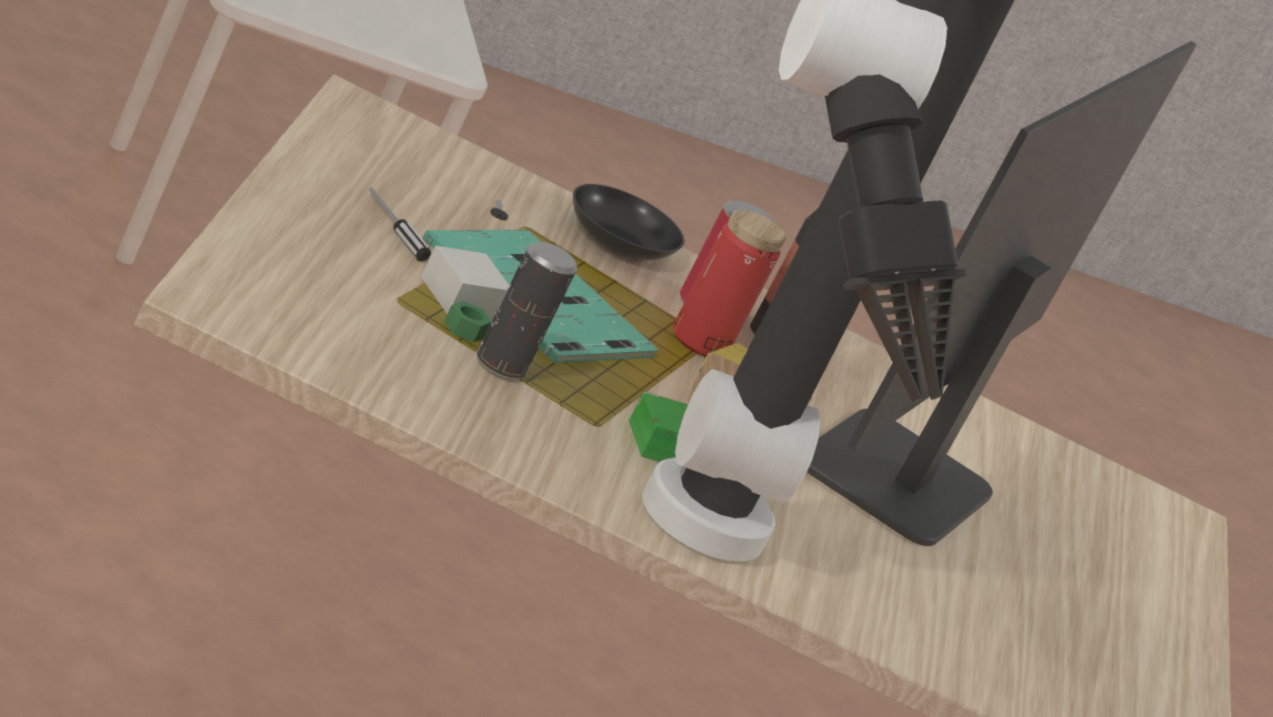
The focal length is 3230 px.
(1) dist the block located at (465, 279) to the can located at (526, 310)? Tell me briefly.
Solution: Just about 0.12 m.
(2) How far away does the monitor located at (993, 302) sit from the point where this was shot? Answer in a sentence.
Solution: Its depth is about 3.27 m.
(3) How far back from the lens is the block located at (465, 279)? Tell me briefly.
Solution: Roughly 3.24 m.
(4) Estimate depth: the can located at (526, 310). Tell me briefly.
Solution: 3.14 m or so.
(5) Camera-to-nut located at (467, 321) range? Tell me briefly.
Solution: Close to 3.21 m.
(6) Guess how far the spot at pixel (559, 195) is from the lens. Tell me briefly.
Solution: Estimated at 3.64 m.
(7) How much distance lies between the spot at pixel (930, 180) and the nut located at (467, 321), point to point? Tell me briefly.
Solution: About 3.42 m.
